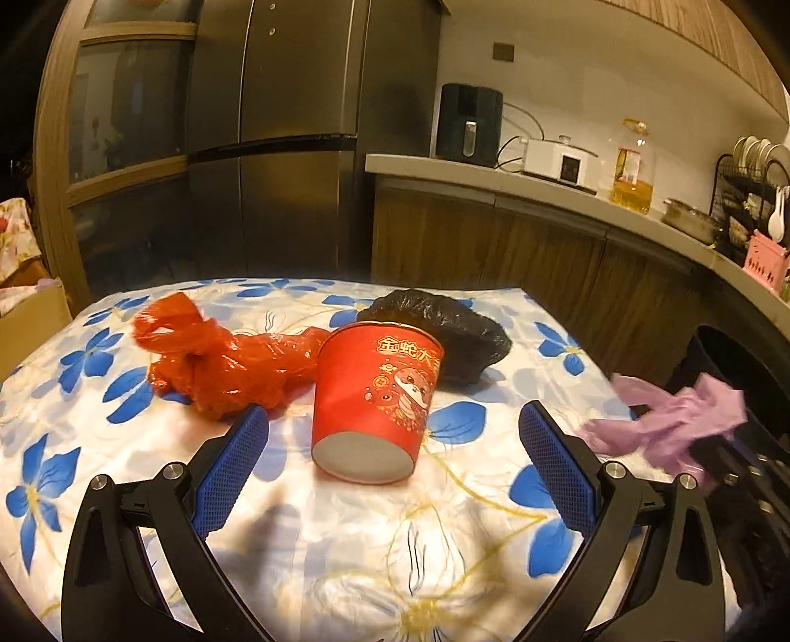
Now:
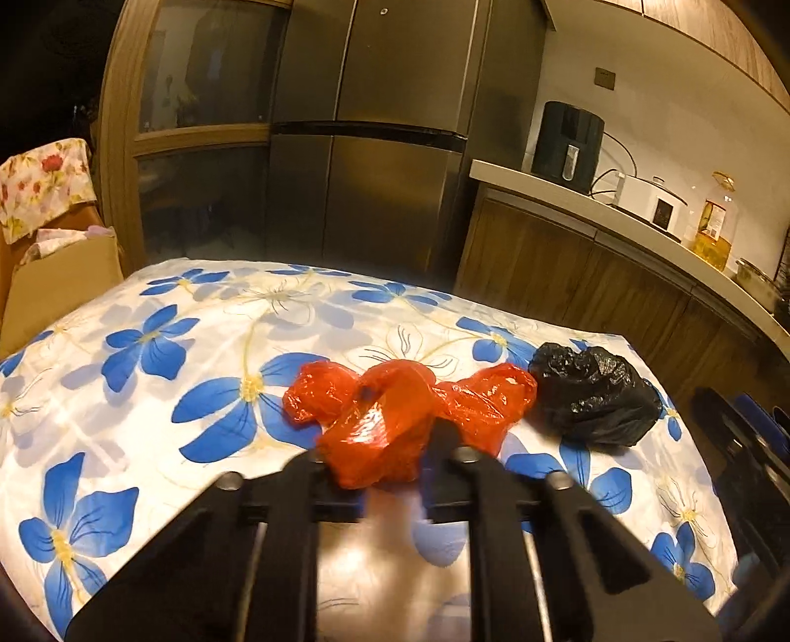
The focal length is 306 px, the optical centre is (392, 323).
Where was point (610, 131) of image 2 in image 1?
[513, 101]
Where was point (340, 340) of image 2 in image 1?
hidden
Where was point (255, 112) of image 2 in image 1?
[173, 145]
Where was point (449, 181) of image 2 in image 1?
[343, 179]
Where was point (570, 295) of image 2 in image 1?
[481, 262]
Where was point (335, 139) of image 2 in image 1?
[242, 159]
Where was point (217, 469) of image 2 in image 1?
[128, 425]
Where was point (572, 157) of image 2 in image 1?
[471, 133]
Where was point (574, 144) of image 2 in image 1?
[472, 120]
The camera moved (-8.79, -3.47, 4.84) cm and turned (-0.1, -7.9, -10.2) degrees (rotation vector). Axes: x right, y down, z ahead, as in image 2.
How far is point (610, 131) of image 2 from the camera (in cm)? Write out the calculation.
In image 1: (513, 101)
Lens distortion: too large to triangulate
Estimated depth ~ 76.2 cm
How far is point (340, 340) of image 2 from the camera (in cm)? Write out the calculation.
In image 1: hidden, so can't triangulate
Estimated depth ~ 23.1 cm
